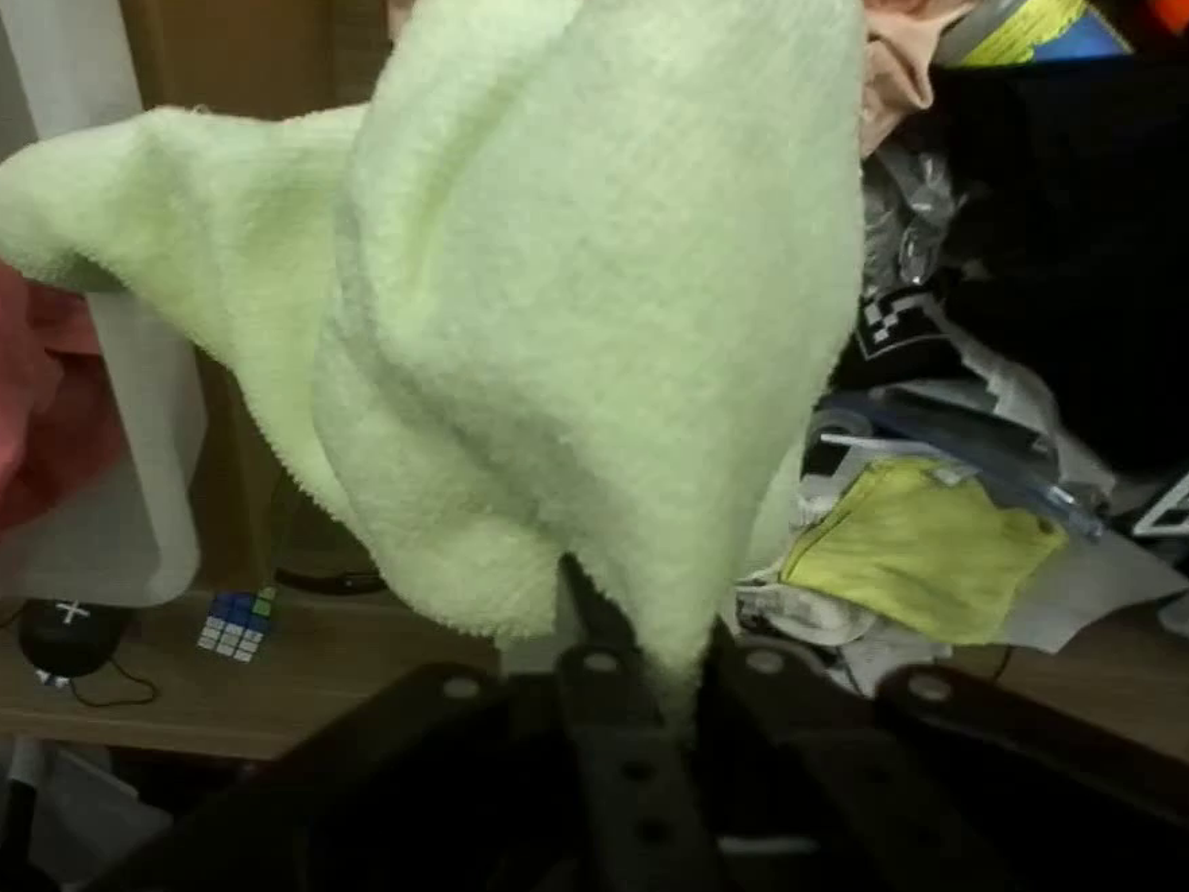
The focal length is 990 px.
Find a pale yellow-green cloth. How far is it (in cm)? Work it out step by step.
Location: (920, 553)
Opposite edges: (832, 511), (1025, 583)
Apparent size = sqrt((1025 - 832)^2 + (583 - 511)^2) = 206 px
True size: about 15.3 cm
Depth = focal length * true size / apparent size = 990 * 15.3 / 206 = 73.5 cm
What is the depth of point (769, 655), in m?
0.130
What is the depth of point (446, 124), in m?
0.130
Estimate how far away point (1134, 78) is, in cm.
48.3
